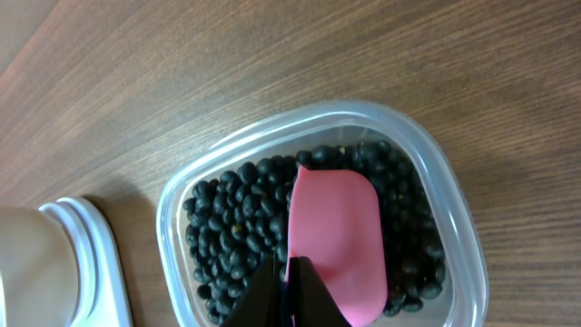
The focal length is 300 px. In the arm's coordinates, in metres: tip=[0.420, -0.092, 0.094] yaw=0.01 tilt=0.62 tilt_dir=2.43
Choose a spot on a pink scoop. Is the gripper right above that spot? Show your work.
Pink scoop: at (333, 219)
Spot straight below the gripper: (317, 249)
Error right in the picture ≈ 0.004 m
Error up in the picture ≈ 0.012 m
Picture right, in the arm's axes = (cos(yaw), sin(yaw)) = (cos(0.01), sin(0.01)) = (1.000, 0.010)
Picture up, in the arm's axes = (-sin(yaw), cos(yaw)) = (-0.010, 1.000)
Move = error right * picture right + error up * picture up = 0.004 * (1.000, 0.010) + 0.012 * (-0.010, 1.000) = (0.004, 0.012) m
Target = tip + move = (0.420, -0.092) + (0.004, 0.012) = (0.424, -0.080) m
Length of the move = sqrt(0.004^2 + 0.012^2) = 0.013 m
Lined up (within 0.02 m)? 0.013 < 0.02, so yes
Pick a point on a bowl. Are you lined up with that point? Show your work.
Bowl: at (338, 123)
Spot straight below the gripper: (317, 249)
Error right in the picture ≈ 0.004 m
Error up in the picture ≈ 0.051 m
Picture right, in the arm's axes = (cos(yaw), sin(yaw)) = (cos(0.01), sin(0.01)) = (1.000, 0.010)
Picture up, in the arm's axes = (-sin(yaw), cos(yaw)) = (-0.010, 1.000)
Move = error right * picture right + error up * picture up = 0.004 * (1.000, 0.010) + 0.051 * (-0.010, 1.000) = (0.003, 0.051) m
Target = tip + move = (0.420, -0.092) + (0.003, 0.051) = (0.423, -0.041) m
Length of the move = sqrt(0.003^2 + 0.051^2) = 0.051 m
Lined up (within 0.02 m)? 0.051 >= 0.02, so no
